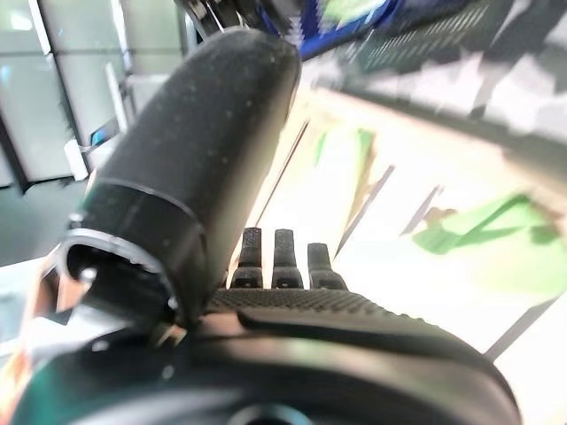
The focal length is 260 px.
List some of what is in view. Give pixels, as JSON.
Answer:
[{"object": "cabbage", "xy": [478, 244]}]

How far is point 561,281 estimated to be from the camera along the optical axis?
208 mm
